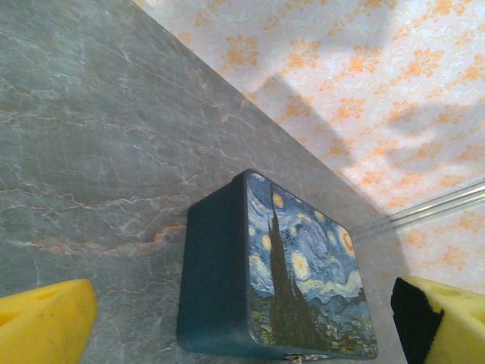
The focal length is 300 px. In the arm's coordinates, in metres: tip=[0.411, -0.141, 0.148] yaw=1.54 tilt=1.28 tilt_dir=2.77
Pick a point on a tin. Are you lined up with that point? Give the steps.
Tin: at (295, 288)
Going straight down, the gripper lands at: (67, 347)
Gap right in the picture ≈ 0.116 m
Gap up in the picture ≈ 0.044 m
Picture right, in the arm's axes = (cos(yaw), sin(yaw)) = (cos(1.54), sin(1.54)) = (0.031, 1.000)
Picture up, in the arm's axes = (-sin(yaw), cos(yaw)) = (-1.000, 0.031)
Move = gap right × picture right + gap up × picture up = 0.116 × (0.031, 1.000) + 0.044 × (-1.000, 0.031) = (-0.040, 0.117) m
Target = tip + move = (0.411, -0.141) + (-0.040, 0.117) = (0.371, -0.024) m
Length of the move = √((-0.040)² + 0.117²) = 0.124 m
Lined up (within 0.02 m)? 0.124 ≥ 0.02, so no
